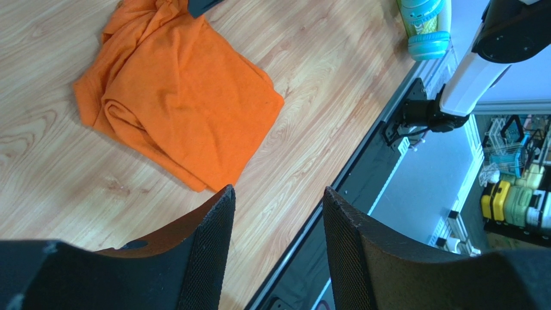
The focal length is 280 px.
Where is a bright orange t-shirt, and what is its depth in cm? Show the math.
Position in the image: (177, 97)
Opposite edges: (102, 32), (268, 132)
Size in the image = √((268 - 102)² + (132 - 32)²) = 194 px
Real size ≈ 23.7 cm
Distance from the camera = focal length × real size / size in the image = 280 × 23.7 / 194 = 34.2 cm
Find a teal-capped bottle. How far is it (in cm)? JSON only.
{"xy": [429, 46], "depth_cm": 58.9}
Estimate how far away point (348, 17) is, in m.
0.53
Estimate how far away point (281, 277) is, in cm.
50.1
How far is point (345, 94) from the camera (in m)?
0.55
